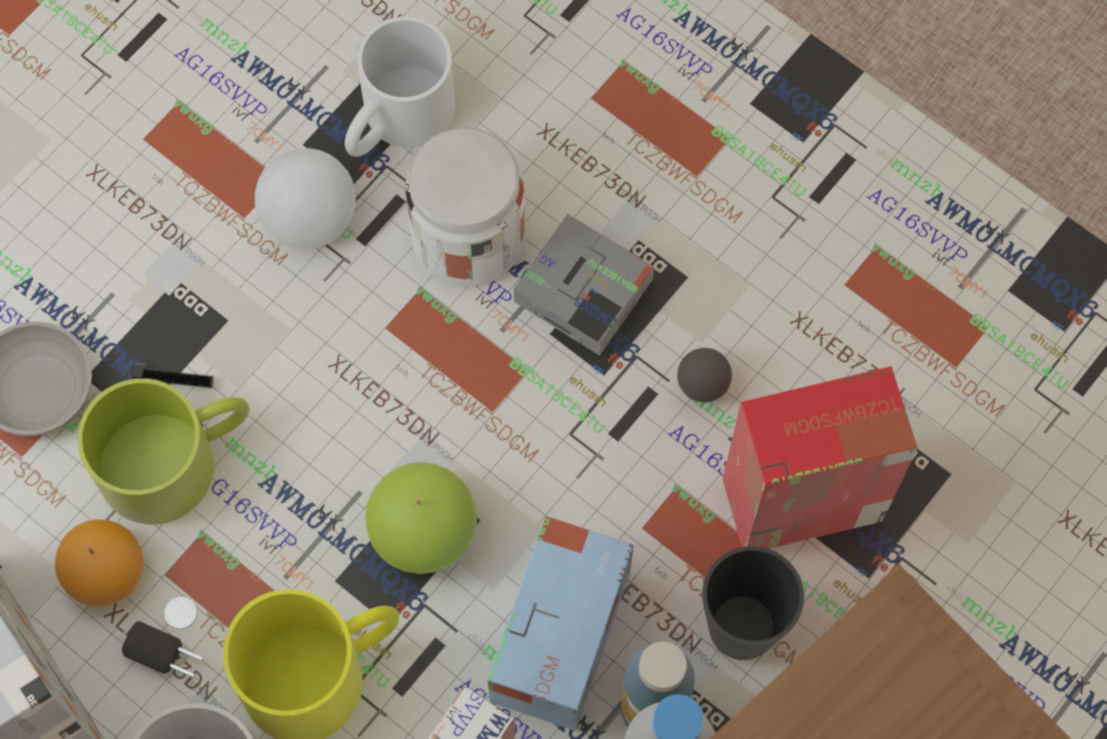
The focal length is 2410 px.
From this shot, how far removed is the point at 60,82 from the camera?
6.012 feet

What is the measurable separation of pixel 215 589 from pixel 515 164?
1.205ft

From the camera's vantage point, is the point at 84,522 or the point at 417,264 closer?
the point at 84,522

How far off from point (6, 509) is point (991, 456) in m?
0.708

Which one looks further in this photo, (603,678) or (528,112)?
(528,112)

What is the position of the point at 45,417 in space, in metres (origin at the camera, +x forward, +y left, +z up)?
(1.739, 0.367, -0.035)

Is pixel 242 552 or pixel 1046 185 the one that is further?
pixel 1046 185

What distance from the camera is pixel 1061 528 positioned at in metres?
1.718

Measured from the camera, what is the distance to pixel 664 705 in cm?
144.1

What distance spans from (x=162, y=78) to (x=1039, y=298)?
682 mm

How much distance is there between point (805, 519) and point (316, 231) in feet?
1.337

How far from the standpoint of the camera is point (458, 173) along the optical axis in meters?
1.688

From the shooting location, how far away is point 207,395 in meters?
1.749

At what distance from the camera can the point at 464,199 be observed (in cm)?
168.2

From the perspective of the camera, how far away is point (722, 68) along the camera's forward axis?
1.838 m

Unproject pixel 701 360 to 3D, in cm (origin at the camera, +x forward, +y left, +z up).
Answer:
(171.7, -10.6, 0.6)

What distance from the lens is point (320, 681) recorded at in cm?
167.5
